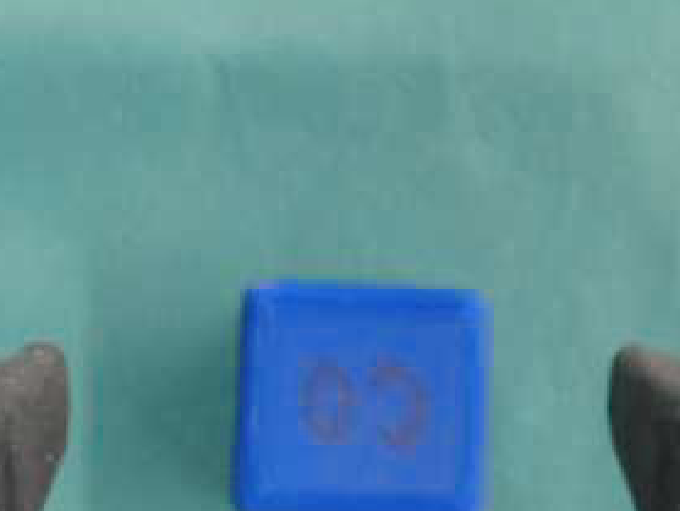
whats closer to the camera the spot at column 321, row 35 or the spot at column 306, row 443
Answer: spot at column 306, row 443
The spot at column 392, row 380: less than 10 cm from camera?
Answer: No
Depth estimate for the spot at column 439, row 111, please. (Unit: cm)
Answer: 29.1
Quick one: depth of the spot at column 270, row 143? (Unit: cm)
Answer: 29.0
i need the depth for the spot at column 390, row 262
(Unit: cm)
Answer: 28.7
Does the gap between the lens and the spot at column 522, row 47 exceed 10 cm?
Answer: Yes
